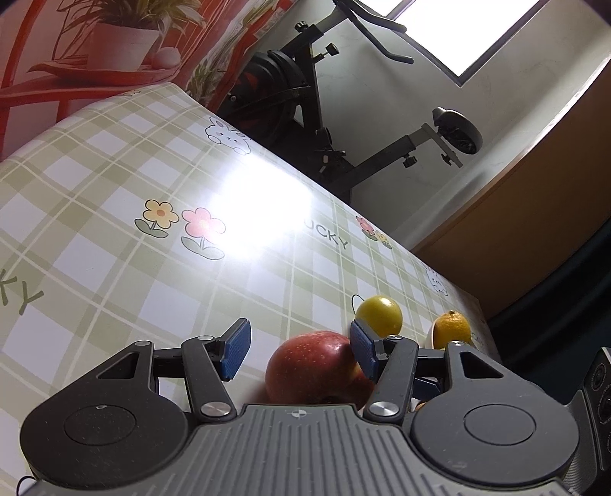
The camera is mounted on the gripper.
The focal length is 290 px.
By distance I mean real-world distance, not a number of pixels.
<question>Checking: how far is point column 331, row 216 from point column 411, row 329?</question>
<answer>0.188 meters</answer>
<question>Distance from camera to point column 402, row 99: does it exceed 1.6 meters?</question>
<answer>No</answer>
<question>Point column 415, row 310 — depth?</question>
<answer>0.381 meters</answer>
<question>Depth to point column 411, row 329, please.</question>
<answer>0.342 meters</answer>
